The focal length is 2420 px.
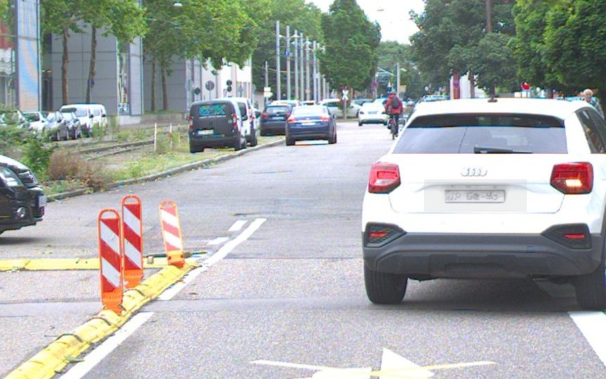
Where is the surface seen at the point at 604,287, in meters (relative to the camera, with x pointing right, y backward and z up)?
(2.11, -16.83, -0.68)

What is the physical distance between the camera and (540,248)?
16507mm

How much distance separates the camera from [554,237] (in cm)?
1653

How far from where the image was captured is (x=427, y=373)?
13.8 m

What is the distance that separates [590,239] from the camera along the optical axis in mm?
16424

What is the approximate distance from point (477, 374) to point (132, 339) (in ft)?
10.0

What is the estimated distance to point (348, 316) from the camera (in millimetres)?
17144

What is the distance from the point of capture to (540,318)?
1677 centimetres

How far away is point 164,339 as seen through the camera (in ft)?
52.5

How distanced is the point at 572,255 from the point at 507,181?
2.21 feet

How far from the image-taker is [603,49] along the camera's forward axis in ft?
209

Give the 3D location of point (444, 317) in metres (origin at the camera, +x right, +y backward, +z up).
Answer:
(1.01, -17.14, -0.90)

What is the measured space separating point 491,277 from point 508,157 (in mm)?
844

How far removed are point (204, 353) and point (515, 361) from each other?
75.9 inches

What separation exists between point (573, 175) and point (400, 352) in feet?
7.84

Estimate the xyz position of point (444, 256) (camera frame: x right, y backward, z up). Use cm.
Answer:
(97, -1664, -46)

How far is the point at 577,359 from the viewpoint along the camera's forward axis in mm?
14669

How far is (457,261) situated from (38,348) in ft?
9.78
